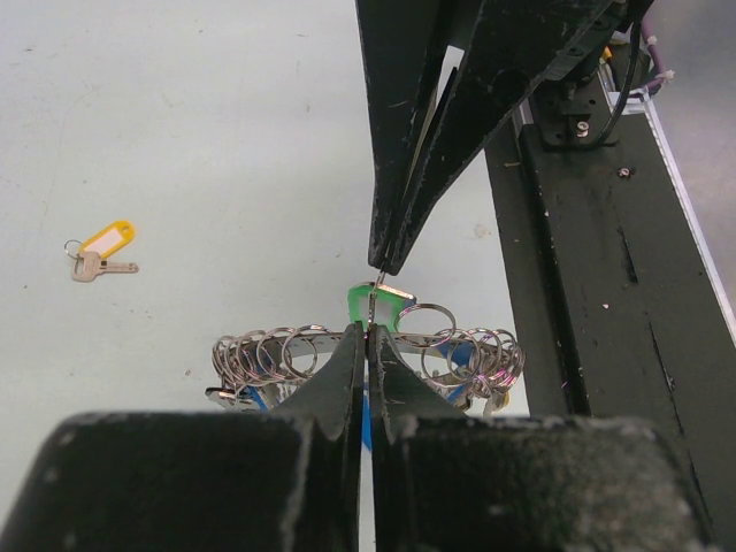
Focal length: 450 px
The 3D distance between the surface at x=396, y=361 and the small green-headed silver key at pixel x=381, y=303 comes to 6.7 centimetres.
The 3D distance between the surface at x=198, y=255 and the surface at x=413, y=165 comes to 29.4 centimetres.
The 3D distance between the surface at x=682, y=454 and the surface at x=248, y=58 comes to 51.6 centimetres.
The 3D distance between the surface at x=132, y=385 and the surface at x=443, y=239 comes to 26.7 centimetres.
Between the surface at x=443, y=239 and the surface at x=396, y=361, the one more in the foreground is the surface at x=396, y=361.
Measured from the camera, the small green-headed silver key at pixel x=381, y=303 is 17.4 centimetres away.
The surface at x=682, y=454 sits 30.6 centimetres from the camera.
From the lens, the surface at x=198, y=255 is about 37.3 centimetres away.
